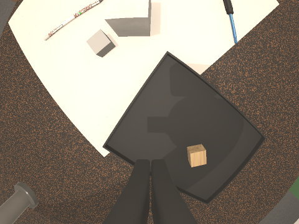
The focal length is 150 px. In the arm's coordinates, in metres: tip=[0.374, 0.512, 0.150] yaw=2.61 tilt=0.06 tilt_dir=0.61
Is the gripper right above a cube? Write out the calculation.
Cube: at (197, 155)
Spot straight below the gripper: (153, 124)
Error right in the image ≈ 0.067 m
Error up in the image ≈ -0.042 m
Image right, in the arm's axes = (cos(yaw), sin(yaw)) = (cos(2.61), sin(2.61)) = (-0.862, 0.507)
Image up, in the arm's axes = (-sin(yaw), cos(yaw)) = (-0.507, -0.862)
Move = error right * image right + error up * image up = 0.067 * (-0.862, 0.507) + (-0.042) * (-0.507, -0.862) = (-0.036, 0.070) m
Target = tip + move = (0.374, 0.512) + (-0.036, 0.070) = (0.338, 0.582) m
Distance to move = sqrt((-0.036)^2 + 0.070^2) = 0.079 m
Lined up (within 0.02 m)? 0.079 >= 0.02, so no
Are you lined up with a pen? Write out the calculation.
Pen: at (72, 18)
Spot straight below the gripper: (153, 124)
Error right in the image ≈ -0.136 m
Error up in the image ≈ 0.181 m
Image right, in the arm's axes = (cos(yaw), sin(yaw)) = (cos(2.61), sin(2.61)) = (-0.862, 0.507)
Image up, in the arm's axes = (-sin(yaw), cos(yaw)) = (-0.507, -0.862)
Move = error right * image right + error up * image up = -0.136 * (-0.862, 0.507) + 0.181 * (-0.507, -0.862) = (0.025, -0.225) m
Target = tip + move = (0.374, 0.512) + (0.025, -0.225) = (0.399, 0.287) m
Distance to move = sqrt(0.025^2 + (-0.225)^2) = 0.226 m
Lined up (within 0.02 m)? 0.226 >= 0.02, so no
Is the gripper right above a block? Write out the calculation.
Block: at (129, 17)
Spot straight below the gripper: (153, 124)
Error right in the image ≈ -0.026 m
Error up in the image ≈ 0.135 m
Image right, in the arm's axes = (cos(yaw), sin(yaw)) = (cos(2.61), sin(2.61)) = (-0.862, 0.507)
Image up, in the arm's axes = (-sin(yaw), cos(yaw)) = (-0.507, -0.862)
Move = error right * image right + error up * image up = -0.026 * (-0.862, 0.507) + 0.135 * (-0.507, -0.862) = (-0.046, -0.130) m
Target = tip + move = (0.374, 0.512) + (-0.046, -0.130) = (0.328, 0.382) m
Distance to move = sqrt((-0.046)^2 + (-0.130)^2) = 0.138 m
Lined up (within 0.02 m)? 0.138 >= 0.02, so no
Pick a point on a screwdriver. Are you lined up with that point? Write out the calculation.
Screwdriver: at (230, 12)
Spot straight below the gripper: (153, 124)
Error right in the image ≈ 0.126 m
Error up in the image ≈ 0.187 m
Image right, in the arm's axes = (cos(yaw), sin(yaw)) = (cos(2.61), sin(2.61)) = (-0.862, 0.507)
Image up, in the arm's axes = (-sin(yaw), cos(yaw)) = (-0.507, -0.862)
Move = error right * image right + error up * image up = 0.126 * (-0.862, 0.507) + 0.187 * (-0.507, -0.862) = (-0.203, -0.097) m
Target = tip + move = (0.374, 0.512) + (-0.203, -0.097) = (0.171, 0.415) m
Distance to move = sqrt((-0.203)^2 + (-0.097)^2) = 0.225 m
Lined up (within 0.02 m)? 0.225 >= 0.02, so no
